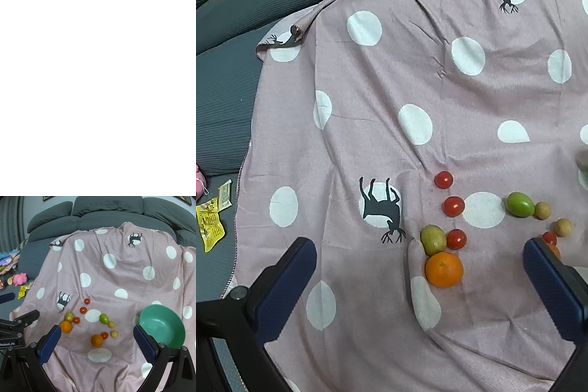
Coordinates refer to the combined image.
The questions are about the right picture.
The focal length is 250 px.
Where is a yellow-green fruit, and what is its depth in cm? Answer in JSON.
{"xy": [433, 239], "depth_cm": 31.2}
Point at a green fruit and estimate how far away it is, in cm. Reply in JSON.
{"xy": [519, 204], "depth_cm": 34.0}
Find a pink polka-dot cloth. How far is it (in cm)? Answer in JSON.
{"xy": [462, 107], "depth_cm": 45.9}
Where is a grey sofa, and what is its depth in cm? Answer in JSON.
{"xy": [219, 98], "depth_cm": 42.5}
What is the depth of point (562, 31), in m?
0.385
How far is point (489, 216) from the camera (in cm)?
36.2
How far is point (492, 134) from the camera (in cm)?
46.3
